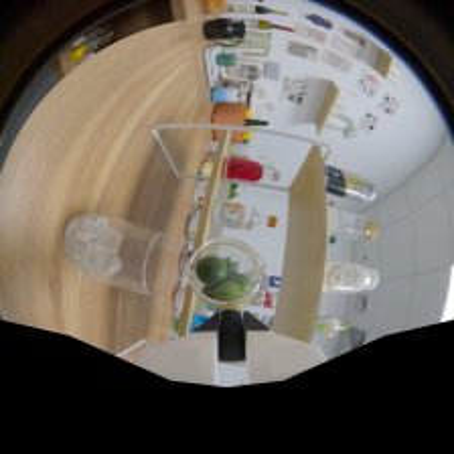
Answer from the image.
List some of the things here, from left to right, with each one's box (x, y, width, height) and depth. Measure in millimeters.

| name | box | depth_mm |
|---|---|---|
| clear drinking glass | [65, 215, 107, 81] | 128 |
| clear glass jar | [186, 211, 15, 30] | 654 |
| clear glass jar | [193, 180, 16, 29] | 670 |
| clear bottle with cork | [213, 201, 65, 30] | 253 |
| red bottle | [223, 158, 40, 24] | 281 |
| clear bottle with cork | [314, 316, 37, 20] | 209 |
| white bottle | [322, 261, 57, 33] | 220 |
| dark bottle with label | [324, 164, 51, 39] | 267 |
| clear bottle with cork | [326, 205, 53, 36] | 249 |

